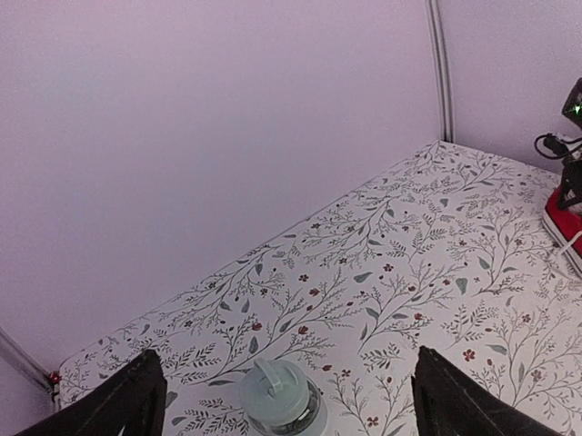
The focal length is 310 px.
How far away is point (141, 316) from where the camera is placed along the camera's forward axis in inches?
20.81

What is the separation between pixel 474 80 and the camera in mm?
676

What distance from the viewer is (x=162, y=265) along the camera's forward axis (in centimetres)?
52.4

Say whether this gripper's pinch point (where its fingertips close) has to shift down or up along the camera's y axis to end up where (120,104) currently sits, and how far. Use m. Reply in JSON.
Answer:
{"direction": "up", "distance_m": 0.216}

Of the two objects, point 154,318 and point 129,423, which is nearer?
point 129,423

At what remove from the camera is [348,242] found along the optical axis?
0.565m

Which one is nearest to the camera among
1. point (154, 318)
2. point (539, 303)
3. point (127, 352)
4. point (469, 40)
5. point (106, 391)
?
point (106, 391)

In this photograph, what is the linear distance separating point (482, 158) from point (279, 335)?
2.148 feet

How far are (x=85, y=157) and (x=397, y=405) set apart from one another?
0.538m

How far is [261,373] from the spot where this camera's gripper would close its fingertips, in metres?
0.200

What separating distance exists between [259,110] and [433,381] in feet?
1.685

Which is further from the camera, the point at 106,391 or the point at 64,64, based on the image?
the point at 64,64

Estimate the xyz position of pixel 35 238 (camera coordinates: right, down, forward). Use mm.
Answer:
(-403, 39, 382)

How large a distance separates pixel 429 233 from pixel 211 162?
0.405 metres

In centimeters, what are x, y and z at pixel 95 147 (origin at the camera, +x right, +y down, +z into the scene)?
(-29.1, -10.0, 39.9)

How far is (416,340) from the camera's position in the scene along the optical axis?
35.9 centimetres

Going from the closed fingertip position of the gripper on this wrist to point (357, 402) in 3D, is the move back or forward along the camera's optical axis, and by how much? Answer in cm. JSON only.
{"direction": "forward", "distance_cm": 21.9}

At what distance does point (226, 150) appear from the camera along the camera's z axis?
520mm

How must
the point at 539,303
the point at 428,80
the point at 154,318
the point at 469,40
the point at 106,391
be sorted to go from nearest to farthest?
the point at 106,391 < the point at 539,303 < the point at 154,318 < the point at 469,40 < the point at 428,80

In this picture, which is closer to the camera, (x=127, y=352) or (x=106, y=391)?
(x=106, y=391)

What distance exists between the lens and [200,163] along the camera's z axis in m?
0.503

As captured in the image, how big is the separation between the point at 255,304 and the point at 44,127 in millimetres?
435

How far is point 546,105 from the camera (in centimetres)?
53.0

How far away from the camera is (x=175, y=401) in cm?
36.5

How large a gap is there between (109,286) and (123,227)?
0.383 feet

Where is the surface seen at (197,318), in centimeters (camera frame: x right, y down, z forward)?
(-15.5, 17.9, 49.6)

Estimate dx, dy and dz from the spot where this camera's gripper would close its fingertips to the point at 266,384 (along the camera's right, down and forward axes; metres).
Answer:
(-0.020, 0.105, 0.162)
